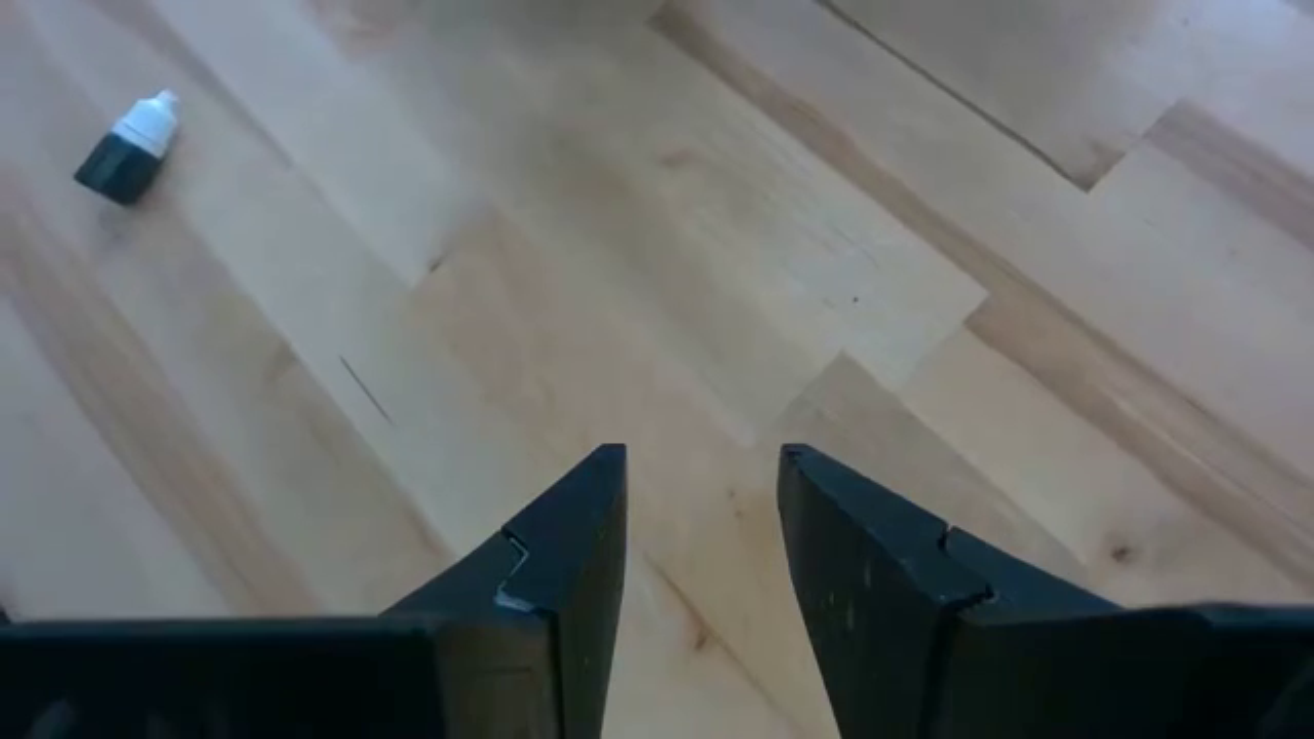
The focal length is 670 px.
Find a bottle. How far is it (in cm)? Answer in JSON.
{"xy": [120, 167], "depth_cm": 25.9}
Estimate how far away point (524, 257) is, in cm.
23.7
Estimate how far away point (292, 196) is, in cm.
25.9
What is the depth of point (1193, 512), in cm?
18.4
